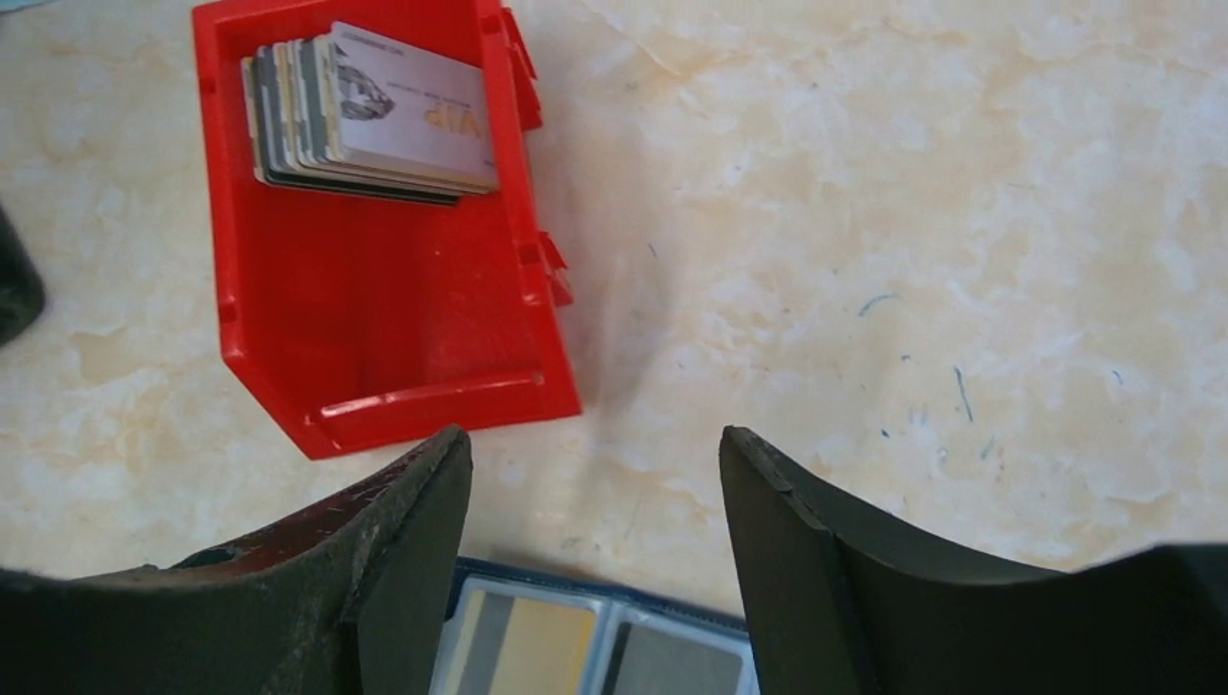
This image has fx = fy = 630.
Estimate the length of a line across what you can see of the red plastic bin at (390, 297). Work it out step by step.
True span ~ 12.0 cm
Edge pixels: (213, 234), (533, 206)
Span in pixels = sqrt((533 - 213)**2 + (234 - 206)**2) = 321 px
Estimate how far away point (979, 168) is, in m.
0.287
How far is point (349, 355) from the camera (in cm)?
29.4
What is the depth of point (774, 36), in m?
0.302
